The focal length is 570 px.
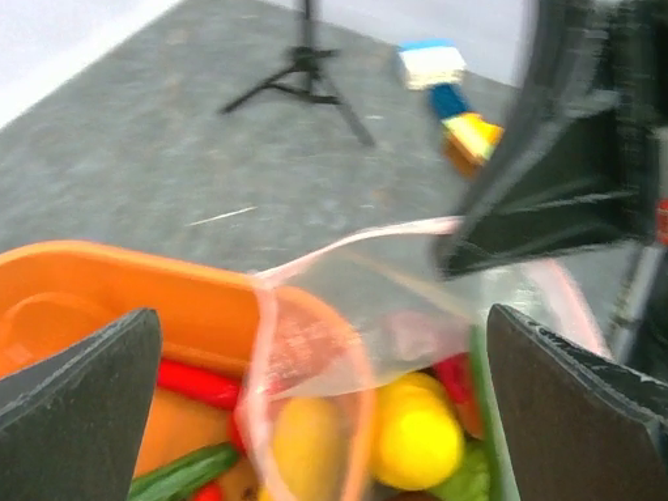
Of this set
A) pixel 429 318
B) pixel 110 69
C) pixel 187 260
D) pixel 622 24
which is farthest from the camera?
pixel 110 69

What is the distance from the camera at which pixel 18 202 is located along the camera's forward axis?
1.980 ft

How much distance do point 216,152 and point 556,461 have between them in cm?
59.5

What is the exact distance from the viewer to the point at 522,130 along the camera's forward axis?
0.732 ft

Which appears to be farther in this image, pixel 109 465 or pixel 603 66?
pixel 603 66

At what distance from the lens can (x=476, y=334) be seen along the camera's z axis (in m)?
0.279

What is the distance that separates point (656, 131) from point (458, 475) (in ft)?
0.666

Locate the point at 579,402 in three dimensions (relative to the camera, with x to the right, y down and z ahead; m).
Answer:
(0.041, 0.025, 0.094)

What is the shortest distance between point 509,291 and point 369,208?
0.353 m

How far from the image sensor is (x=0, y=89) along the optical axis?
2.226ft

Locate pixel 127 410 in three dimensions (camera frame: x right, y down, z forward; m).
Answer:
(-0.046, 0.035, 0.124)

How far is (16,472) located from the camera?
0.263 feet

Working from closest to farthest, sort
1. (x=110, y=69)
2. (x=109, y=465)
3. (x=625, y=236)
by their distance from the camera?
(x=109, y=465)
(x=625, y=236)
(x=110, y=69)

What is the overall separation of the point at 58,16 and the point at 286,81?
30.2 centimetres

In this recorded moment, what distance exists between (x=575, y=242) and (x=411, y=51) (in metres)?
0.546

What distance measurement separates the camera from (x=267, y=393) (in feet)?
0.704

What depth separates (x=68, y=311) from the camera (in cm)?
40.1

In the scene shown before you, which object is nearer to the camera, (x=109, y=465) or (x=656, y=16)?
(x=109, y=465)

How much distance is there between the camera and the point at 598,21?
186 mm

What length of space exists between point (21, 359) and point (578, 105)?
0.396m

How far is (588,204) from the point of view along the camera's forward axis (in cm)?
22.8

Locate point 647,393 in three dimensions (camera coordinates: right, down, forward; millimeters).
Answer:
(49, 22, 89)

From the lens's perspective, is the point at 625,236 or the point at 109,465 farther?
the point at 625,236
